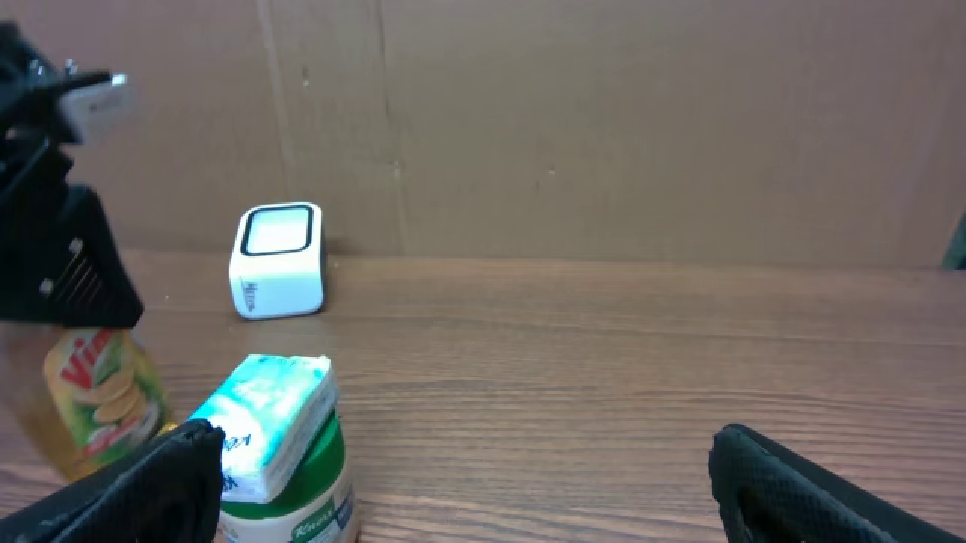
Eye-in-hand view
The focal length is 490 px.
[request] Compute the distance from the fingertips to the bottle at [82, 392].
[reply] 26.2 cm.
